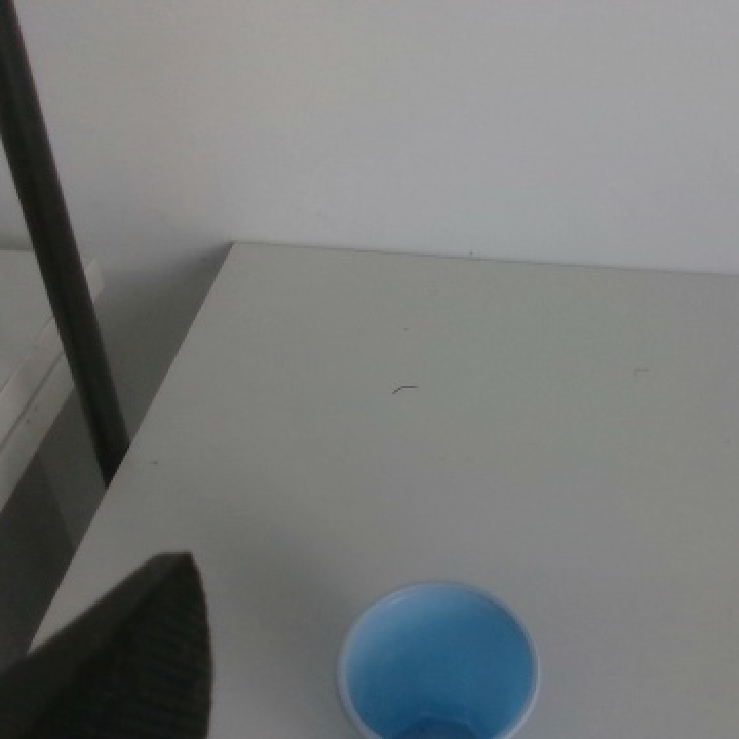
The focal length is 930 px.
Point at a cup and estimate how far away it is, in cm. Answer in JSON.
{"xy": [436, 659], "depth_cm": 37.0}
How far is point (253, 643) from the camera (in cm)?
41.9
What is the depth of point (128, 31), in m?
0.582
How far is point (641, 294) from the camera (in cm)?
64.5
